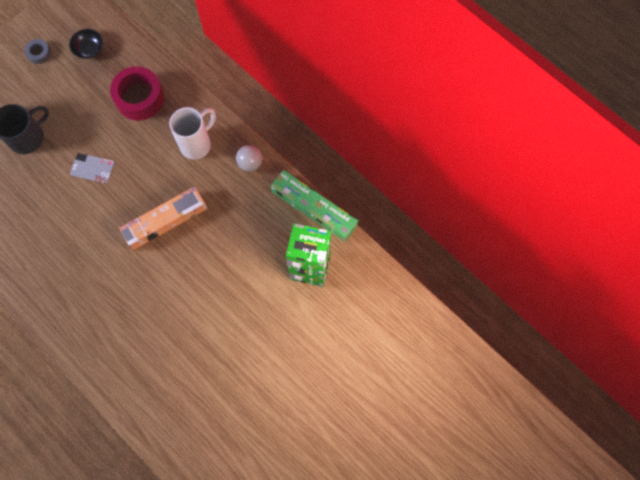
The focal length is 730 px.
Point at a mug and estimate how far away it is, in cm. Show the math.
Pixel: (17, 123)
Opposite edges: (24, 108), (24, 153)
Size in the image = 153 - 108 = 45 px
True size: about 9.8 cm
Distance from the camera = focal length * true size / size in the image = 730 * 9.8 / 45 = 159.0 cm
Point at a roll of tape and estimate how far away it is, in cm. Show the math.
Pixel: (131, 80)
Opposite edges: (125, 69), (149, 117)
Size in the image = sqrt((149 - 125)^2 + (117 - 69)^2) = 54 px
True size: about 12.1 cm
Distance from the camera = focal length * true size / size in the image = 730 * 12.1 / 54 = 163.6 cm
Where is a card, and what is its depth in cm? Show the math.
Pixel: (91, 168)
Opposite edges: (74, 163), (110, 172)
Size in the image = sqrt((110 - 74)^2 + (172 - 163)^2) = 37 px
True size: about 8.3 cm
Distance from the camera = focal length * true size / size in the image = 730 * 8.3 / 37 = 163.8 cm
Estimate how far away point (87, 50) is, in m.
1.697
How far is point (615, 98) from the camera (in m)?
2.362
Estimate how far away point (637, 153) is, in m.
1.189
